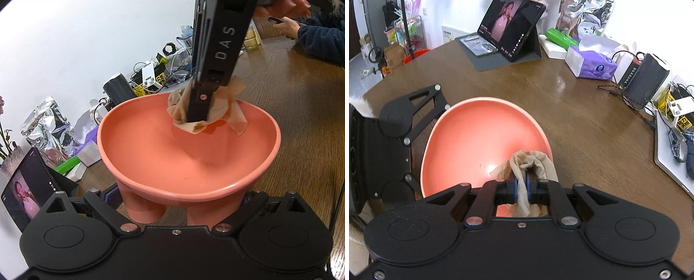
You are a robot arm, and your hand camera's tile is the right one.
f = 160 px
(1) Which is the more faraway one, the propped tablet seen at (510, 28) or the bowl seen at (470, 138)?
Solution: the propped tablet
(2) Find the depth of the paper towel seen at (530, 164).
Solution: 13.2 cm
(3) Is the separation between the purple tissue pack seen at (592, 64) and the camera under 30 cm? (Y/N)
Solution: N
(4) For this image, is the point at (517, 39) less than 89 cm away from the camera? (Y/N)
Solution: Y
